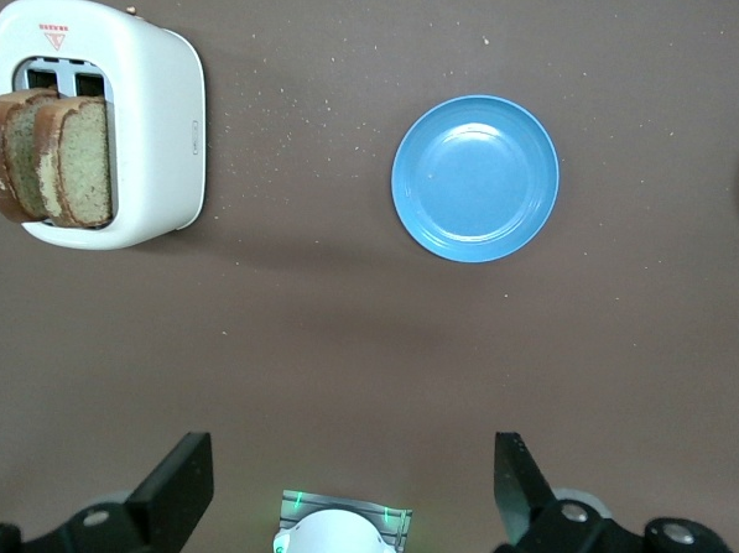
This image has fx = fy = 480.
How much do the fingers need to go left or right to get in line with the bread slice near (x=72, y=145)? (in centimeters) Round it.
left: 24 cm
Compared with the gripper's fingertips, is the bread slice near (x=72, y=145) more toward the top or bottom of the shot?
top
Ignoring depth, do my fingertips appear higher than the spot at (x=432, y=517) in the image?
yes
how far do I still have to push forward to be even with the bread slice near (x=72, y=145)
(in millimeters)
231 mm
